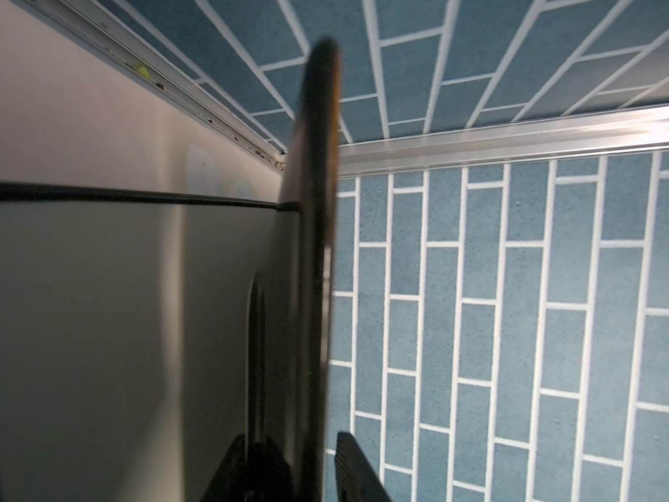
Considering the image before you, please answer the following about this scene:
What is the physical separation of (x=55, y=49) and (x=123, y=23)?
0.348 feet

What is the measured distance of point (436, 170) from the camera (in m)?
0.38

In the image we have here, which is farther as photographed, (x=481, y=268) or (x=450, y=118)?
(x=481, y=268)

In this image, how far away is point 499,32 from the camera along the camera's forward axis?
0.21 metres

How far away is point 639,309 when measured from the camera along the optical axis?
1.121 ft

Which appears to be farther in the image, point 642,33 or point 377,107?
point 377,107

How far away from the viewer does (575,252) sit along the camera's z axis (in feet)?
1.16

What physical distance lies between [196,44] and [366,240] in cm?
26.8

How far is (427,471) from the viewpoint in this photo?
0.38 meters

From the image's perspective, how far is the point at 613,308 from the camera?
345 mm

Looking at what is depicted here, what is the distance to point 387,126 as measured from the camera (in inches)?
13.08

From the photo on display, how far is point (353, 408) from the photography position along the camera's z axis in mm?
396

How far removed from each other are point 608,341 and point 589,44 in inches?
10.65

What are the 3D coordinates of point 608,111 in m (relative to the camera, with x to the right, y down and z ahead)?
(0.251, -0.120, 0.330)

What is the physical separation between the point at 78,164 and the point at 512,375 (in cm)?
42.7

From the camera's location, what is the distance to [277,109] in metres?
0.28

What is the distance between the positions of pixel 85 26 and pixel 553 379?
0.49 metres

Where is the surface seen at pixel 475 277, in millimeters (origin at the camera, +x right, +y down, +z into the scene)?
(160, 31, 371)

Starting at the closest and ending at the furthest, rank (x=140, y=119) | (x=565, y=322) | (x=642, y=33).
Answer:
(x=140, y=119), (x=642, y=33), (x=565, y=322)

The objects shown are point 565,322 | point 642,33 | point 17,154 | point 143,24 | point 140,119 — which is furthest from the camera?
point 565,322

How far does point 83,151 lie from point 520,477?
0.49m

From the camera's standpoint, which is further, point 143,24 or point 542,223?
point 542,223

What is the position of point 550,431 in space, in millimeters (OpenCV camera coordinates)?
(237, 189, 353)
